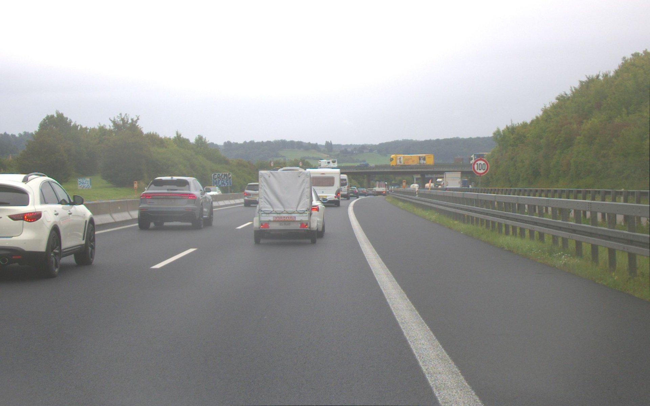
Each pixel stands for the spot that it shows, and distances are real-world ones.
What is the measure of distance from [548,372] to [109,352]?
388 centimetres

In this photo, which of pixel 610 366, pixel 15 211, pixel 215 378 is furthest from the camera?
pixel 15 211

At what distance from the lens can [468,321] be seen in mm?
12918

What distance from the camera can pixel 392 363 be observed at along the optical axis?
9.71 meters

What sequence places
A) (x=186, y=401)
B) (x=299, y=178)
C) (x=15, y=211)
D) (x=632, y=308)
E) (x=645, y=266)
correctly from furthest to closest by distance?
(x=299, y=178)
(x=645, y=266)
(x=15, y=211)
(x=632, y=308)
(x=186, y=401)

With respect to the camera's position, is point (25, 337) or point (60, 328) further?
point (60, 328)

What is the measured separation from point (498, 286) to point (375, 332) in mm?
5567

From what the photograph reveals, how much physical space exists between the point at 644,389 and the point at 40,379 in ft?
15.1

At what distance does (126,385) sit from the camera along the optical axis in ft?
28.5

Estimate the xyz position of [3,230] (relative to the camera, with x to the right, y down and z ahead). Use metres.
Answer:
(-4.65, 0.46, 16.92)

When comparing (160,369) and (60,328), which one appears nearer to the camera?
(160,369)

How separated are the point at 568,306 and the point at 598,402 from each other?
6227 millimetres

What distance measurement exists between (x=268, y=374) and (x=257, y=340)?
6.44 ft

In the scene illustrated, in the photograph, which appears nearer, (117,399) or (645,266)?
(117,399)

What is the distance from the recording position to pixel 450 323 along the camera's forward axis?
41.5ft

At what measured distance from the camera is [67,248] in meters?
18.5

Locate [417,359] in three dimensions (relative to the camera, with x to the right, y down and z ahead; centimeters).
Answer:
(80, 135, 981)

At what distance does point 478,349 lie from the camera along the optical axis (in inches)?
417

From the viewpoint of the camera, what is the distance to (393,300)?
14.8 m

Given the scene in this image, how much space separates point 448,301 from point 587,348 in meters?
4.25

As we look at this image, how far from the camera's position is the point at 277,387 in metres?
8.65

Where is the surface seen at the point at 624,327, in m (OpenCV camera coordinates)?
(3.17, 1.35, 12.20)

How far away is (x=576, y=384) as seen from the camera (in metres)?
8.81
